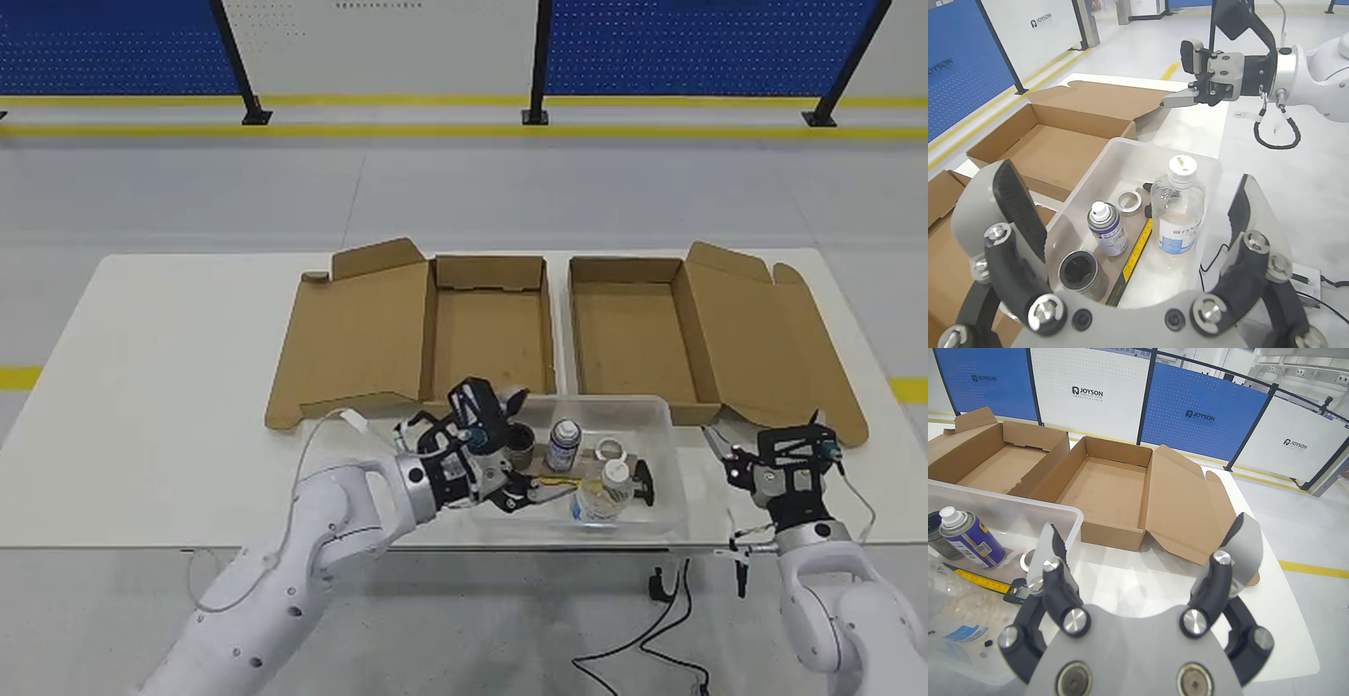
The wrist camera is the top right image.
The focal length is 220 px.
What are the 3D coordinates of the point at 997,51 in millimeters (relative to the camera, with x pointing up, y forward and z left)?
(1319, 2195, 1513)

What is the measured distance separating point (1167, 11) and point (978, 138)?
4.209 m

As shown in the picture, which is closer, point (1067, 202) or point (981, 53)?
point (1067, 202)

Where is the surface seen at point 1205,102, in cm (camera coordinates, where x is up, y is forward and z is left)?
(10.2, 31.5, -9.5)

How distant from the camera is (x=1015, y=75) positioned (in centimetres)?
244.9

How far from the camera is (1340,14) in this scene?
313.5cm

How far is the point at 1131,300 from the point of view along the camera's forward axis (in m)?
0.314

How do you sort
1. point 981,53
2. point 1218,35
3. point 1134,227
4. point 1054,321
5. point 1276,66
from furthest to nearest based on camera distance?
point 1218,35 → point 981,53 → point 1134,227 → point 1276,66 → point 1054,321

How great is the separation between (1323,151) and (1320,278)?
87.3 centimetres

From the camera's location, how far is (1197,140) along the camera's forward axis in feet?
1.725

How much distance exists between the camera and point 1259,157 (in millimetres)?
1438

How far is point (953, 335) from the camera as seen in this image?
0.063 metres

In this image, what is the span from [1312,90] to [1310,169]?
1.324m

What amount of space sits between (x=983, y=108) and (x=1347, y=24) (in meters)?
4.852

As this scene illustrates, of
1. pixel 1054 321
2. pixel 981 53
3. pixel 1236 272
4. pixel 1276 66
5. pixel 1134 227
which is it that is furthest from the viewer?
pixel 981 53

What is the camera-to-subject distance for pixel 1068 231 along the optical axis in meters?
0.334

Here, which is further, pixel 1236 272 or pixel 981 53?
pixel 981 53

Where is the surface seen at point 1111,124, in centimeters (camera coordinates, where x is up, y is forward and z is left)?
(11.6, 51.7, 6.3)

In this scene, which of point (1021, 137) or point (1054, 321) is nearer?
point (1054, 321)

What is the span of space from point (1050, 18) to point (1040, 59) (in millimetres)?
531

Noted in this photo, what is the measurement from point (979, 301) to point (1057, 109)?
54.8cm

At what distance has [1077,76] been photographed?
31.87 inches

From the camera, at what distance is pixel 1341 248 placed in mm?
991
